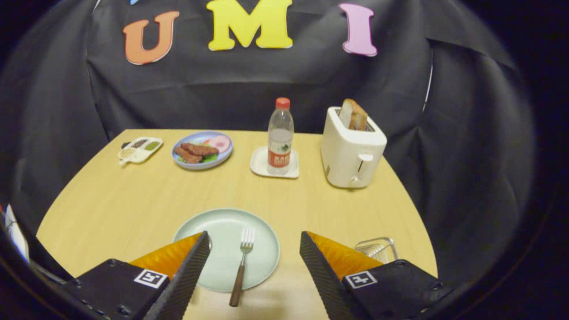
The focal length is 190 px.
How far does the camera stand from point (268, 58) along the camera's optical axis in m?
0.630

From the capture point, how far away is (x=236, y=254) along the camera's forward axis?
11.81 inches

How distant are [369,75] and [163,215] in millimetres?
933

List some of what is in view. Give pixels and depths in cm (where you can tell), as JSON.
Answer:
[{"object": "wire cutlery holder", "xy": [377, 247]}, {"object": "plastic water bottle", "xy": [280, 135]}, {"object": "small white tray", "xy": [140, 149], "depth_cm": 51.7}, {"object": "fork", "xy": [242, 271], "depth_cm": 26.2}, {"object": "wooden worktop", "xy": [115, 207], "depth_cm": 32.2}, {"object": "pale green plate", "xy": [225, 227], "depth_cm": 34.8}]

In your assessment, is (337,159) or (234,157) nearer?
(337,159)

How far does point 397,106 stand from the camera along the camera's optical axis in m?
0.732

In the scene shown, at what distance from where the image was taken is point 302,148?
24.66 inches

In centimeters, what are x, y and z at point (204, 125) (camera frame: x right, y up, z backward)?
(-36.5, 18.5, -78.7)

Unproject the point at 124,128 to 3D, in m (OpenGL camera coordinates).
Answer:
(-0.884, 0.196, -0.730)

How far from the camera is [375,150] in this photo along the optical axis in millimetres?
390

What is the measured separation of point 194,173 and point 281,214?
283 mm

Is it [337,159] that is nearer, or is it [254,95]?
[337,159]

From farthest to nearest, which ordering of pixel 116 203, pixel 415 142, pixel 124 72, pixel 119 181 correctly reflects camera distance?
pixel 415 142 > pixel 124 72 > pixel 119 181 > pixel 116 203

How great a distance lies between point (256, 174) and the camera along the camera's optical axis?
510 millimetres

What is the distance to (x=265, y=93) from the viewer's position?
720 millimetres

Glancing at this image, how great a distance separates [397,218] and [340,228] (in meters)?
0.166

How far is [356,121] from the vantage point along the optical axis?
0.443m

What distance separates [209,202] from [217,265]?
0.603 feet
